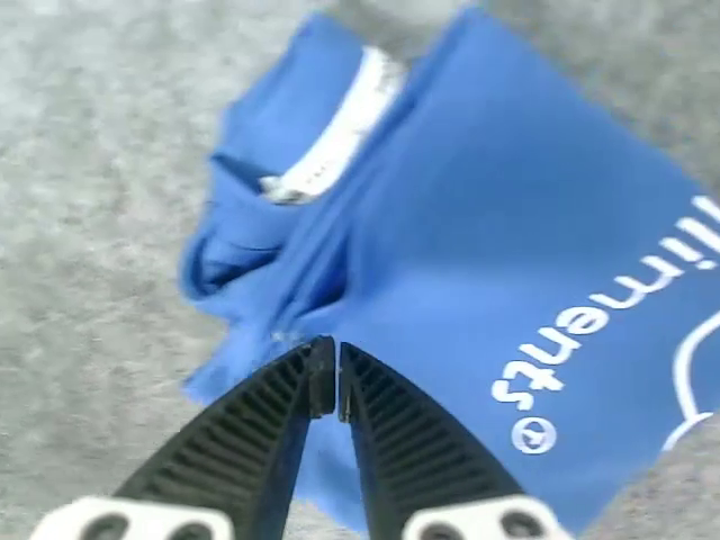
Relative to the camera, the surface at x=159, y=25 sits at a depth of one hundred thirty-eight millimetres.
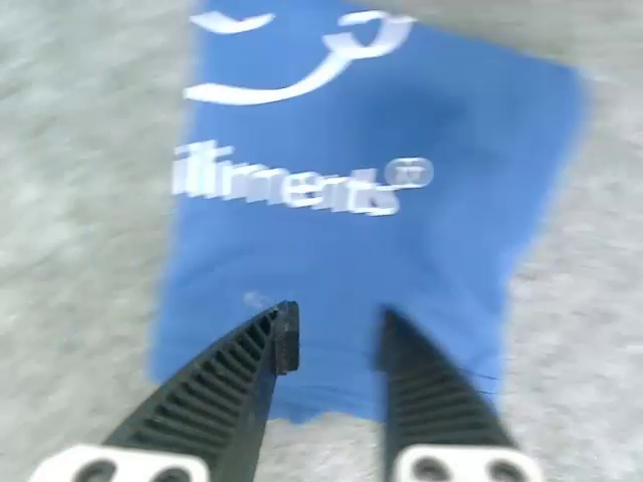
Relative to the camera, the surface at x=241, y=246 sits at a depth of one hundred ninety-seven millimetres.
